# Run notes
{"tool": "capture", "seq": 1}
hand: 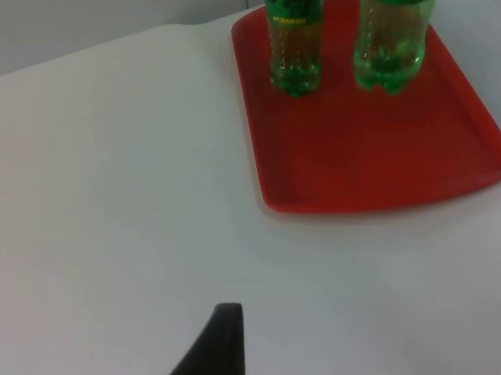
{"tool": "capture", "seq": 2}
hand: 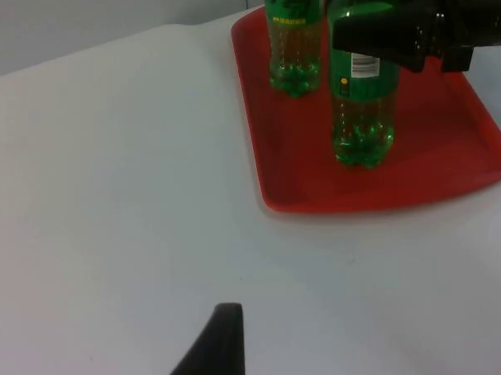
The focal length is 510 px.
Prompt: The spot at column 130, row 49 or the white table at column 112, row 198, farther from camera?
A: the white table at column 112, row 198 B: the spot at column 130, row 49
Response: B

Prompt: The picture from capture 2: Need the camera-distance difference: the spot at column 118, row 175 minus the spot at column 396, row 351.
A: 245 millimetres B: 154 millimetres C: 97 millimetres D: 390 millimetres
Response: B

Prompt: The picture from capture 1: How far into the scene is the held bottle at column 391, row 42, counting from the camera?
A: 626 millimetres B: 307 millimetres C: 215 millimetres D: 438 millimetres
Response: D

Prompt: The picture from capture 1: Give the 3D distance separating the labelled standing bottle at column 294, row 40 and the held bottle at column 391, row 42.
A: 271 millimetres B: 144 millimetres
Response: B

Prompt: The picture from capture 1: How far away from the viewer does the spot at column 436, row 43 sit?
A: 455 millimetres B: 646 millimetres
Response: B

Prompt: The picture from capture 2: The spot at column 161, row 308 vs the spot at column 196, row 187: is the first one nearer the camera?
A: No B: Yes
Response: B

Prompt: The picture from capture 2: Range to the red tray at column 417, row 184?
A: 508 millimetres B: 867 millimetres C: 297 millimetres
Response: A

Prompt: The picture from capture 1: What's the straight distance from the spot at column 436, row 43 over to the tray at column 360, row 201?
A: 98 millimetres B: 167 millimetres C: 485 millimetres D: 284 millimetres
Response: D

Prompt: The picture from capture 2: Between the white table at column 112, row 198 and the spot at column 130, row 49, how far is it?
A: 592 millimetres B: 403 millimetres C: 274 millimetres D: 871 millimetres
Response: C

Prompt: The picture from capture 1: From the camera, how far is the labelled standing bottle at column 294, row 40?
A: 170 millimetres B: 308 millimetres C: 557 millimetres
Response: C

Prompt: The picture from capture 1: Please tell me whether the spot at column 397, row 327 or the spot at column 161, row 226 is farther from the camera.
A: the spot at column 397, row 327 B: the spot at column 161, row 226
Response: B

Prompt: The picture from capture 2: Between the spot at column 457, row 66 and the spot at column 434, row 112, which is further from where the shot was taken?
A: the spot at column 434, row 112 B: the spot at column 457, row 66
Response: A

